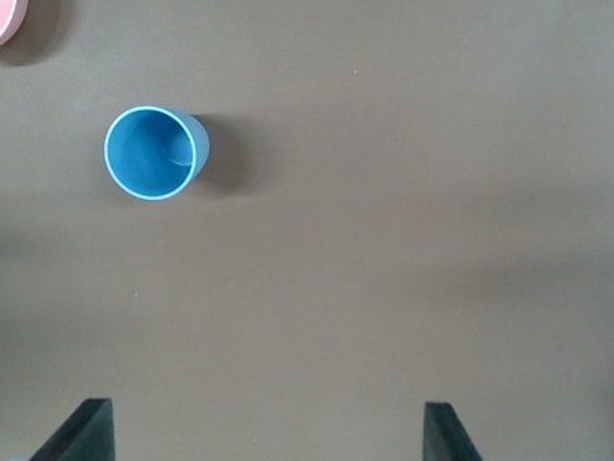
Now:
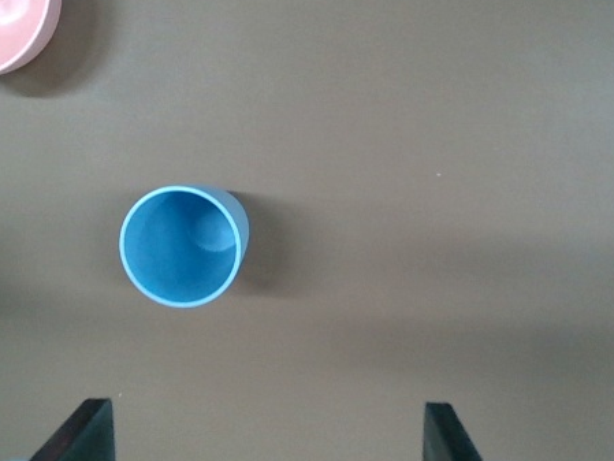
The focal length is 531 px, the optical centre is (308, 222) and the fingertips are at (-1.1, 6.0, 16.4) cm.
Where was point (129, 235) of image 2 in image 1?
[111, 149]
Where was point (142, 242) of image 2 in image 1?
[124, 154]
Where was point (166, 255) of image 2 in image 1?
[145, 166]
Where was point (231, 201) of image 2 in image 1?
[191, 119]
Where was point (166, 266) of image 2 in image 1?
[146, 174]
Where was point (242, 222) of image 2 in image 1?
[198, 132]
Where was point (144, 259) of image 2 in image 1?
[126, 166]
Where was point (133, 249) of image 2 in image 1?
[116, 160]
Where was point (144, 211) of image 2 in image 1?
[119, 130]
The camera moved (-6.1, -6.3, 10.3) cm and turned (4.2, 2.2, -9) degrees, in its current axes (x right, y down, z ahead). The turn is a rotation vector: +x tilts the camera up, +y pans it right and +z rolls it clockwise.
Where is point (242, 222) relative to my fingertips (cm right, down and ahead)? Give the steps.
In image 1: (198, 132)
Lens distortion: small
Without the rotation = (198, 132) rotated by (-4.2, -2.2, 9) degrees = (190, 153)
Disparity in y = 153 - 222 = -69 px
Pixels from centre = 153 - 222 = -69 px
Depth = (focal length × move down - pixels from centre × move ahead) / disparity = (531 × (-6.3) - (-69) × 10.3) / (-69) = (-3345.3 - (-710.7)) / (-69) = -2634.6 / (-69) = 38.2 cm
Right of the camera = (x - centre x) × depth / focal length = (242 - 308) × 38.2 / 531 = -4.7 cm
Down from the camera = (y - centre y) × depth / focal length = (222 - 222) × 38.2 / 531 = 0.0 cm
From the fingertips = (right, down, depth) - fingertips = (-4.7, 0.0, 38.2) - (-1.1, 6.0, 16.4) = (-3.6, -6.0, 21.8) cm
Between the fingers? no
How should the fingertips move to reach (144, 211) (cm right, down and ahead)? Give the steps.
In image 1: (119, 130)
Lens distortion: small
Without the rotation = (119, 130) rotated by (-4.2, -2.2, 9) degrees = (112, 139)
Disparity in y = 139 - 211 = -72 px
Pixels from centre = 139 - 222 = -83 px
Depth = (focal length × move down - pixels from centre × move ahead) / disparity = (531 × (-6.3) - (-83) × 10.3) / (-72) = (-3345.3 - (-854.9)) / (-72) = -2490.4 / (-72) = 34.6 cm
Right of the camera = (x - centre x) × depth / focal length = (144 - 308) × 34.6 / 531 = -10.7 cm
Down from the camera = (y - centre y) × depth / focal length = (211 - 222) × 34.6 / 531 = -0.7 cm
From the fingertips = (right, down, depth) - fingertips = (-10.7, -0.7, 34.6) - (-1.1, 6.0, 16.4) = (-9.6, -6.7, 18.2) cm
Between the fingers? no
